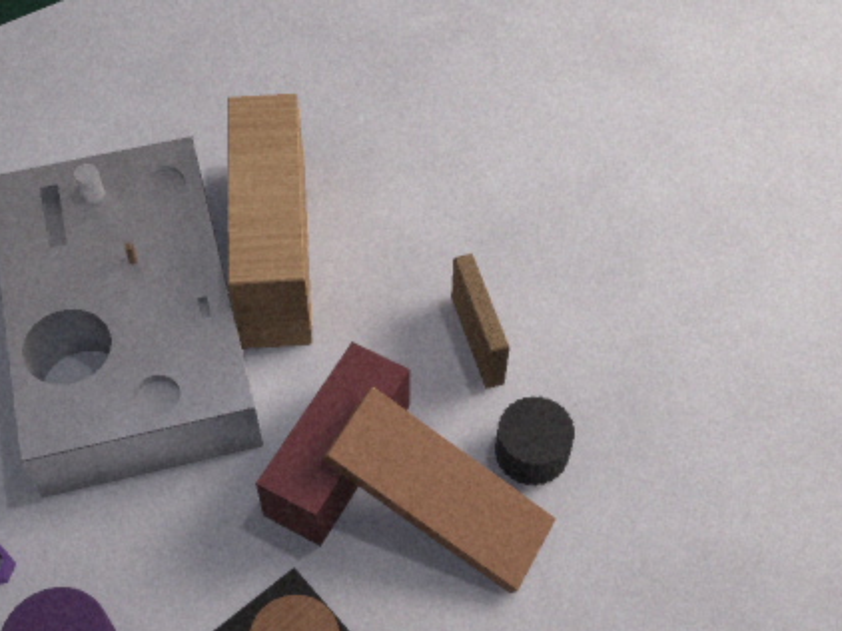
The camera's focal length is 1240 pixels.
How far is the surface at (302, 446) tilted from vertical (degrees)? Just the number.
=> 90
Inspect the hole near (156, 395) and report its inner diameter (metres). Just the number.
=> 0.021
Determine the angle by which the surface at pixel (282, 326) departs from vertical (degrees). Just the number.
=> 0
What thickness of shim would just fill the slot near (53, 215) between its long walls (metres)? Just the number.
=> 0.009
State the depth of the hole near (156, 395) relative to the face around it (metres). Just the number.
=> 0.005
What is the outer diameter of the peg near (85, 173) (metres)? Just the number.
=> 0.012
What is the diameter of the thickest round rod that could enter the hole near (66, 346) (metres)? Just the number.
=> 0.041
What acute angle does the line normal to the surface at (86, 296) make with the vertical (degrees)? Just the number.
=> 0
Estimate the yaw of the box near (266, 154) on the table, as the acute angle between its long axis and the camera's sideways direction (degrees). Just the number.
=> 85
